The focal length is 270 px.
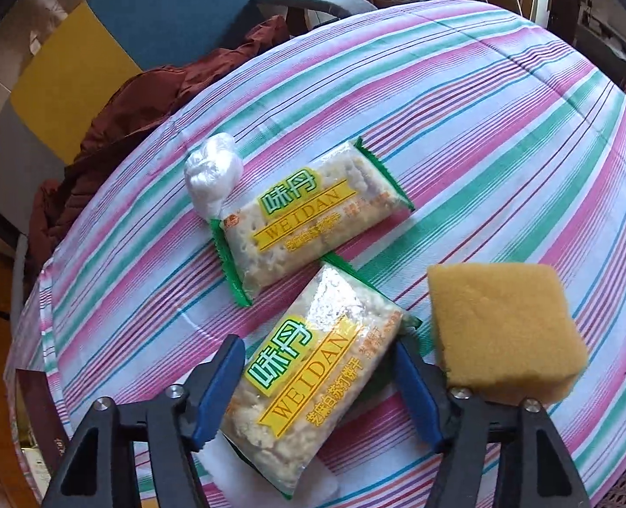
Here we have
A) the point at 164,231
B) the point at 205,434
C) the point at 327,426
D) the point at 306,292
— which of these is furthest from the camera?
the point at 164,231

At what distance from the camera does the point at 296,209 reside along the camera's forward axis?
14.1 centimetres

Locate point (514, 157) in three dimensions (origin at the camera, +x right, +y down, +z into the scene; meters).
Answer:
(0.135, -0.067, 0.133)

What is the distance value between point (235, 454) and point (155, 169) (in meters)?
0.26

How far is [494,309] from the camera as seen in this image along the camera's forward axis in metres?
0.08

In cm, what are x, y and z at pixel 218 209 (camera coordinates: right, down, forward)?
(-6.0, -2.9, 16.0)

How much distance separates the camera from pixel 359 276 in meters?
0.14

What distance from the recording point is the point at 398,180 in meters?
0.15

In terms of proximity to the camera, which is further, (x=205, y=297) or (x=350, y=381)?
(x=205, y=297)

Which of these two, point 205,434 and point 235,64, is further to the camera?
point 235,64

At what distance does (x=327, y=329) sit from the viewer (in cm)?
10.5

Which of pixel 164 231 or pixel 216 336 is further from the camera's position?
pixel 164 231

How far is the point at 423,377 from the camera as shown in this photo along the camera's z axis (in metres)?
0.08

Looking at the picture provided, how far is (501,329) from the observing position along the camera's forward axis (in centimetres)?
7.8

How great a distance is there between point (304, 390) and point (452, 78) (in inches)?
9.82

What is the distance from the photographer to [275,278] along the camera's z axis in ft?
0.46

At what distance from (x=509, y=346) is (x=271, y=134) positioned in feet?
0.67

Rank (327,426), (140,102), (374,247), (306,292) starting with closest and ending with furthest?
(327,426)
(306,292)
(374,247)
(140,102)

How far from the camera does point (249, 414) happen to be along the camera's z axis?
0.09 meters

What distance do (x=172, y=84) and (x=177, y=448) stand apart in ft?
1.52

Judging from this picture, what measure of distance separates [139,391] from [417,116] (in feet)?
0.95

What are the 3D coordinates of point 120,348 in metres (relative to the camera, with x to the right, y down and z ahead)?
(-0.162, 0.077, 0.169)

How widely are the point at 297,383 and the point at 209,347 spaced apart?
0.08 meters
